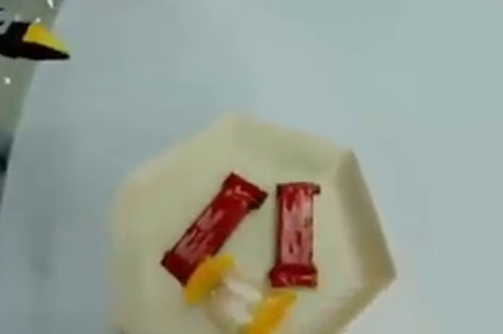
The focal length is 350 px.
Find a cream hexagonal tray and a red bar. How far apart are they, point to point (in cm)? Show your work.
Cream hexagonal tray: at (169, 190), depth ≈ 28.2 cm
Red bar: at (239, 198), depth ≈ 27.2 cm
Difference across the image ≈ 6.2 cm
Depth difference = 28.2 - 27.2 = 1.0 cm
Total distance = √(difference across the image² + depth difference²) = √(6.2² + 1.0²) = 6.3 cm
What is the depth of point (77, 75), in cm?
37.7
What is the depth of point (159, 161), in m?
0.273
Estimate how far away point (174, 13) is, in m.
0.449
